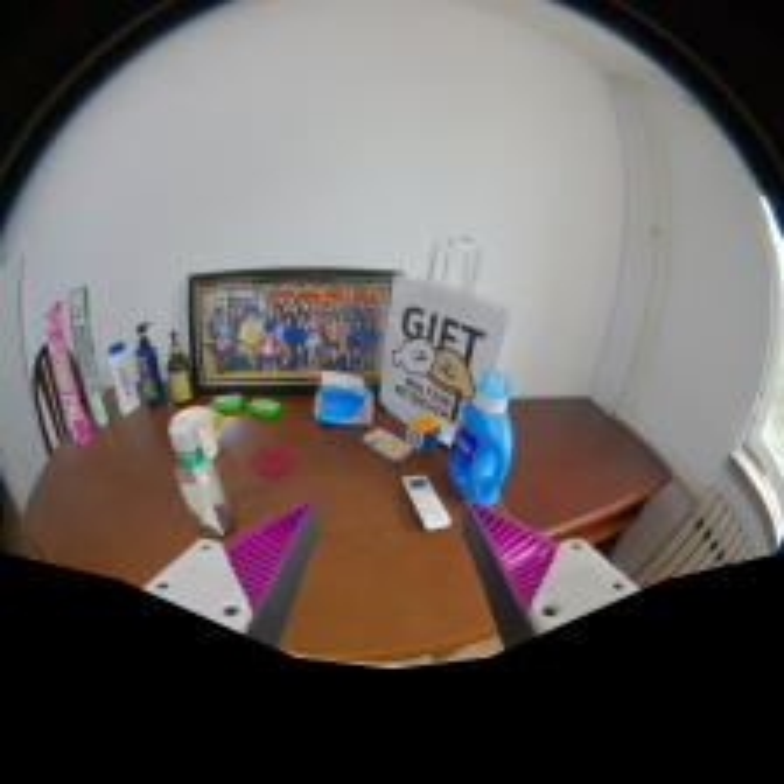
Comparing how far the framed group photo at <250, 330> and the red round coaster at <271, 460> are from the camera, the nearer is the red round coaster.
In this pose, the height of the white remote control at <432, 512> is 0.023m.
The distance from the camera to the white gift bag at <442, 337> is 0.624m.
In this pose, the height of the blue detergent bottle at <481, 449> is 0.224m.
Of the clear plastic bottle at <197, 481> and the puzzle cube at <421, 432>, the puzzle cube is less tall.
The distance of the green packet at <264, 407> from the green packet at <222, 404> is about 0.125m.
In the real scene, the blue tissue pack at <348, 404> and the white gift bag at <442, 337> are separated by 0.268m, point to point.
